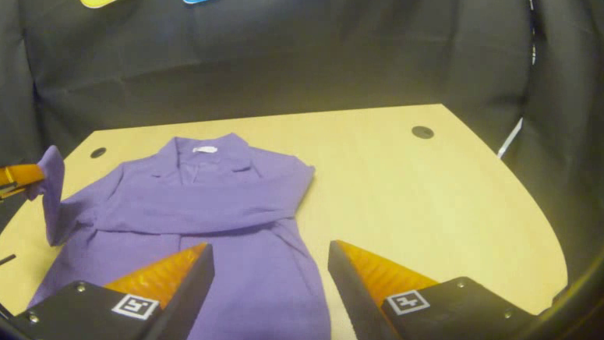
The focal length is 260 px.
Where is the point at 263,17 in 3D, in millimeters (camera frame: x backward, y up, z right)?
(-443, 373, -74)

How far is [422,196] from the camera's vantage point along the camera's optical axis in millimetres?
376

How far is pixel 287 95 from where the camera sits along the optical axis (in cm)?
58.9

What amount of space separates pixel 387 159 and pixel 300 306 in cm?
33.1

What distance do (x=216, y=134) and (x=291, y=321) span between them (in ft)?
1.620

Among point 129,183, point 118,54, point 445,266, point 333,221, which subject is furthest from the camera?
point 118,54

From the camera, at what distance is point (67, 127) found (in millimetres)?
632

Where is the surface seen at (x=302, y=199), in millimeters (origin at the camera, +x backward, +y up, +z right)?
(-399, -54, 1)

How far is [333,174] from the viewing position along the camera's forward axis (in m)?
0.441

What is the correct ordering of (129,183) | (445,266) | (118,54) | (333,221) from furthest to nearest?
(118,54) → (129,183) → (333,221) → (445,266)

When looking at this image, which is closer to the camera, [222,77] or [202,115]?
[222,77]

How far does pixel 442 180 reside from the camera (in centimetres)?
39.6

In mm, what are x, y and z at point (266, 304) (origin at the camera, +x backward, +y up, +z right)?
(-252, -181, -34)

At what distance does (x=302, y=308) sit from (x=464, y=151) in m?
0.446

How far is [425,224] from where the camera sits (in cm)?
33.3

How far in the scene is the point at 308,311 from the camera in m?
0.243

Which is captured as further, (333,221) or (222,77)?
(222,77)

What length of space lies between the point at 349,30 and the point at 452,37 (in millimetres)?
295

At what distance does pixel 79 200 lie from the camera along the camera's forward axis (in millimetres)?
378

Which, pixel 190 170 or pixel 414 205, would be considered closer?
pixel 414 205

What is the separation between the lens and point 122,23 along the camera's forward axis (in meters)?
0.421

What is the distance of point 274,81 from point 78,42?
656mm

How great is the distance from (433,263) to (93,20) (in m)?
0.985
